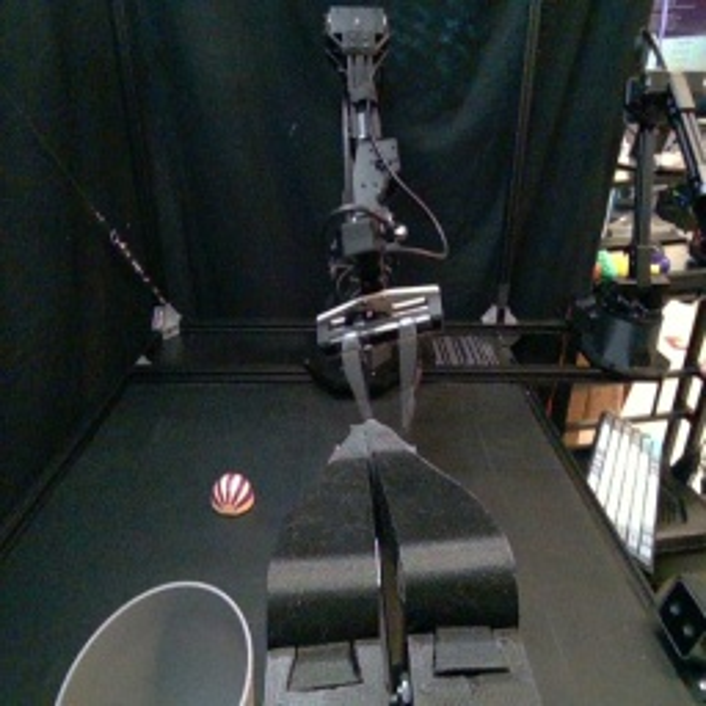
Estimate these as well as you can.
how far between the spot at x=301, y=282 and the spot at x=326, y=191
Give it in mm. 184 mm
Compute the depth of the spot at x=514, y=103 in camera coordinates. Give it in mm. 978 mm
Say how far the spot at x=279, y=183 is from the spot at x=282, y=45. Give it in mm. 222 mm
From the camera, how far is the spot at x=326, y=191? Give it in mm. 1037 mm
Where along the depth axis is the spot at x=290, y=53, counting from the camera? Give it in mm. 950 mm
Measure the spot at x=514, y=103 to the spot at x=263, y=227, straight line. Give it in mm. 627 mm
